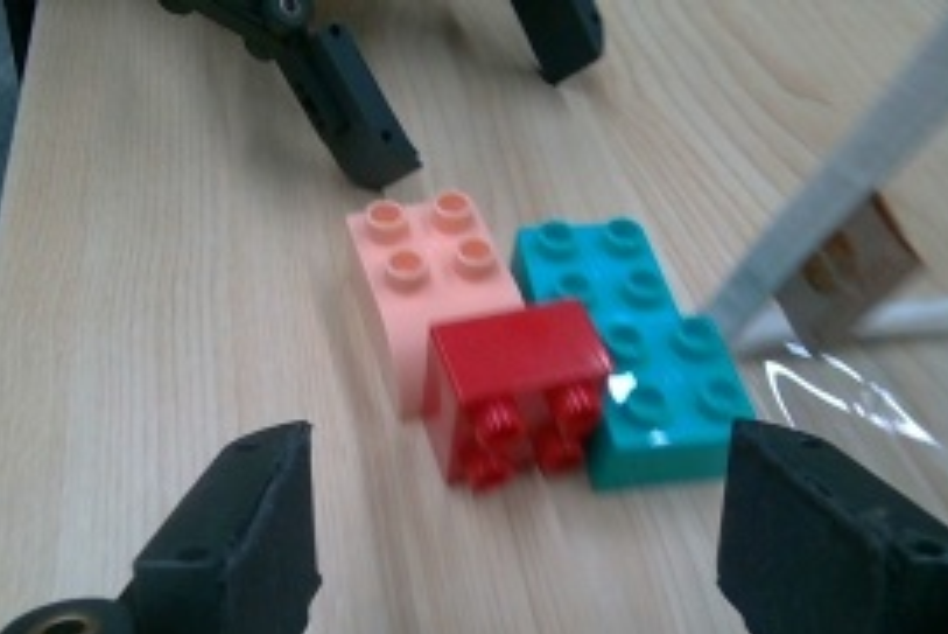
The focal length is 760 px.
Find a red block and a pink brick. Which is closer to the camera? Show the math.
Red block: at (519, 362), depth ≈ 14.0 cm
Pink brick: at (435, 274), depth ≈ 16.9 cm
Depths: 14.0 < 16.9
Closer: red block
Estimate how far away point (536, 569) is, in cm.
15.1
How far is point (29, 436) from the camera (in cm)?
15.9
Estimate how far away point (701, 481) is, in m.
0.165
